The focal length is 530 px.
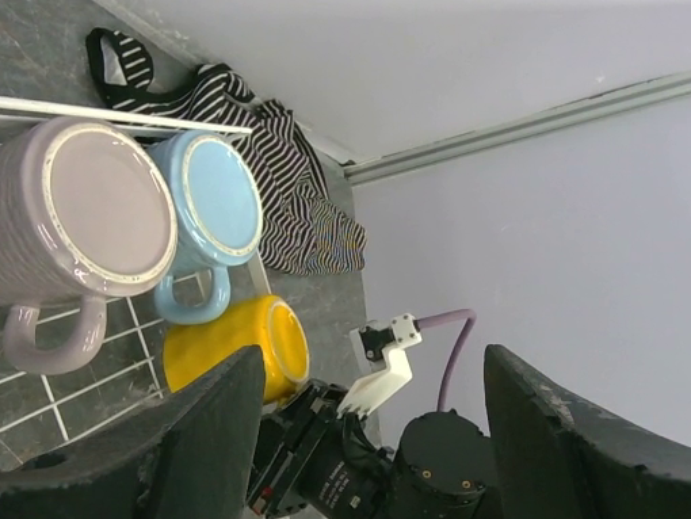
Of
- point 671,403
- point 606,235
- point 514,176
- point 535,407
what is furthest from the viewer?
point 514,176

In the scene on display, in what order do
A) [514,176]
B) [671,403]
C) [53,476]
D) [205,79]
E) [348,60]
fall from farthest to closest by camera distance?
[514,176], [671,403], [348,60], [205,79], [53,476]

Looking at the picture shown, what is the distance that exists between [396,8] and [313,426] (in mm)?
444

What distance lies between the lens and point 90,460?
73mm

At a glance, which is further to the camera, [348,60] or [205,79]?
[348,60]

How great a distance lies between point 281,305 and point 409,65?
408 mm

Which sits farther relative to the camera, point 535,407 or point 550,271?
point 550,271

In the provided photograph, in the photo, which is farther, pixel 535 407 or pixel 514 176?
pixel 514 176

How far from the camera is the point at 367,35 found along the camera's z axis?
2.005 ft

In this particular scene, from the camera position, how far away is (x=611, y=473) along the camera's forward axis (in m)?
0.063

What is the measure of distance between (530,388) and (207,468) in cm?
6.4

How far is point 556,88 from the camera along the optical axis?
80.4 cm

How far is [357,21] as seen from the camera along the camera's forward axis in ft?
1.918

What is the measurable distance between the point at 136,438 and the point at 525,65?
2.480ft

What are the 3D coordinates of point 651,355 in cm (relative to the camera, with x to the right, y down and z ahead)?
(46.7, 14.7, 76.9)

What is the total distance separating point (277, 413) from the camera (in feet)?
1.258

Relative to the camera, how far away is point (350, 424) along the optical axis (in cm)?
36.7

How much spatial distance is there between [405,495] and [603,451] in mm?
251

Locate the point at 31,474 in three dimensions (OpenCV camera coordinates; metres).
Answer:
(-0.038, 0.026, 0.064)

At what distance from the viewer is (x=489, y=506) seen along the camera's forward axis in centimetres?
29.2

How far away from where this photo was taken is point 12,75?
0.412 meters

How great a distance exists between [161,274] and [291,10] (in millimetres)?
358

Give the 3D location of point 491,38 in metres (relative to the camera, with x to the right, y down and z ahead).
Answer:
(0.179, -0.271, 0.647)
